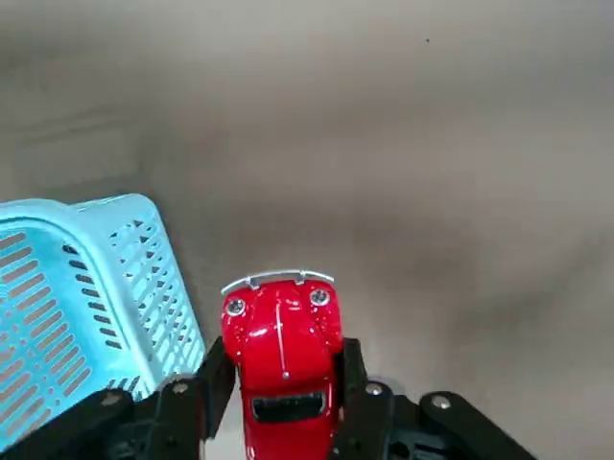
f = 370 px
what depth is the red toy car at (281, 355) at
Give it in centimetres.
12.6 centimetres
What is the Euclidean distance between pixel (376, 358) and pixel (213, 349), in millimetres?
435 millimetres
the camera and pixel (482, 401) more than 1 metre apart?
No
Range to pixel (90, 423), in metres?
0.092 metres
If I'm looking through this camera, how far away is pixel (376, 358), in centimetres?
52.9 centimetres
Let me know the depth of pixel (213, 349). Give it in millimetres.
137 millimetres
